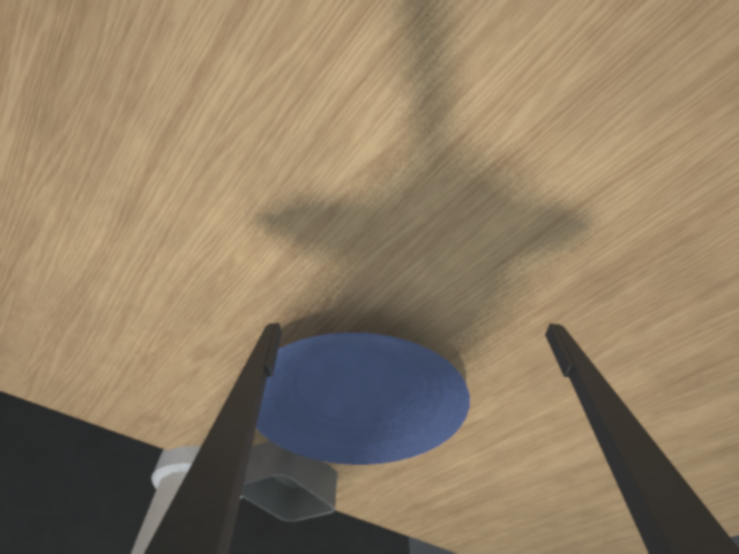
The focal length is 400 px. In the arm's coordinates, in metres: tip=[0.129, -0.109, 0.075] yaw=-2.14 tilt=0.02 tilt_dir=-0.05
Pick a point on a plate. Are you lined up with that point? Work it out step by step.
Plate: pixel (361, 399)
Going straight down, the gripper lands at: (400, 204)
Gap right in the picture ≈ -0.021 m
Gap up in the picture ≈ -0.177 m
Picture right, in the arm's axes = (cos(yaw), sin(yaw)) = (cos(-2.14), sin(-2.14)) = (-0.539, -0.842)
Picture up, in the arm's axes = (-sin(yaw), cos(yaw)) = (0.842, -0.539)
Move = gap right · picture right + gap up · picture up = -0.021 · (-0.539, -0.842) + (-0.177) · (0.842, -0.539) = (-0.138, 0.113) m
Target = tip + move = (0.129, -0.109) + (-0.138, 0.113) = (-0.009, 0.004) m
Distance to move = √((-0.138)² + 0.113²) = 0.178 m
Lined up (within 0.02 m)? 0.178 ≥ 0.02, so no
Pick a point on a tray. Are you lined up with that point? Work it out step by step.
Tray: pixel (283, 489)
Going straight down, the gripper lands at: (400, 204)
Gap right in the picture ≈ -0.103 m
Gap up in the picture ≈ -0.332 m
Picture right, in the arm's axes = (cos(yaw), sin(yaw)) = (cos(-2.14), sin(-2.14)) = (-0.539, -0.842)
Picture up, in the arm's axes = (-sin(yaw), cos(yaw)) = (0.842, -0.539)
Move = gap right · picture right + gap up · picture up = -0.103 · (-0.539, -0.842) + (-0.332) · (0.842, -0.539) = (-0.224, 0.266) m
Target = tip + move = (0.129, -0.109) + (-0.224, 0.266) = (-0.095, 0.157) m
Distance to move = √((-0.224)² + 0.266²) = 0.348 m
Lined up (within 0.02 m)? 0.348 ≥ 0.02, so no
